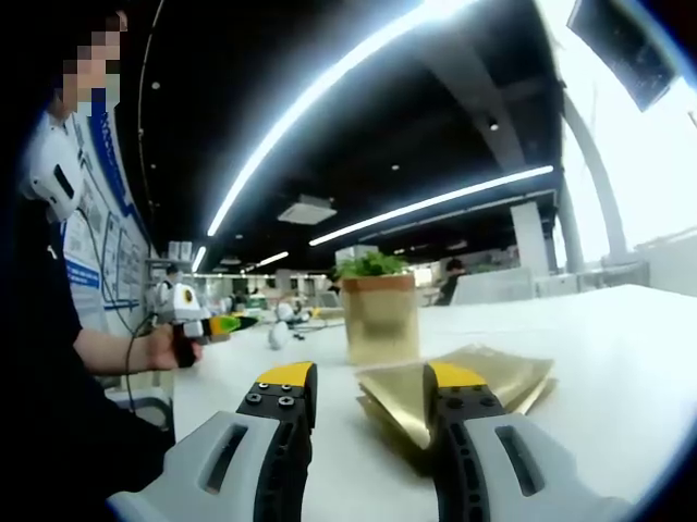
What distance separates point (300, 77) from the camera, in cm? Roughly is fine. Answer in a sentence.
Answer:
Point (300, 77) sits 168 cm from the camera.
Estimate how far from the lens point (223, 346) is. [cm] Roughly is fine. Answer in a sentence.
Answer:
The distance from the camera to point (223, 346) is 50 cm.
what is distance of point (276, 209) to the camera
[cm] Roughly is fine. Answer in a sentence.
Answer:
The camera sees point (276, 209) at a depth of 421 cm.
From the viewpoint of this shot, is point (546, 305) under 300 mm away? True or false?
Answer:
false
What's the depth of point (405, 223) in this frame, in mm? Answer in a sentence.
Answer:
Seen from the camera, point (405, 223) lies at a depth of 5273 mm.
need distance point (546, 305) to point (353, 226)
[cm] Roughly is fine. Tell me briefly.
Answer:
Straight-line distance, point (546, 305) to point (353, 226): 467 cm.
